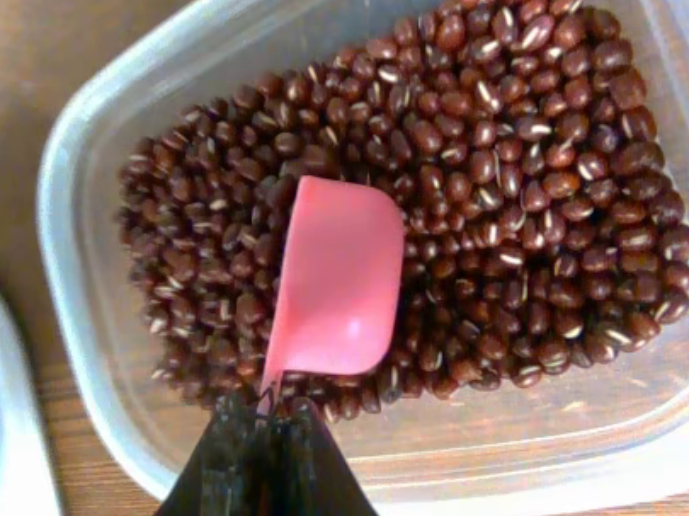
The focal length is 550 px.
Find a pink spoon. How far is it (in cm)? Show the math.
Pixel: (344, 237)
Edge pixels: (324, 372), (357, 184)
Size in the image = √((357 − 324)² + (372 − 184)²) = 191 px
True size ≈ 4.0 cm
Depth = focal length × true size / size in the image = 550 × 4.0 / 191 = 11.5 cm
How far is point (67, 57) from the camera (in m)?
0.256
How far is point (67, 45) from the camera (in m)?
0.256
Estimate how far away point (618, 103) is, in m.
0.109
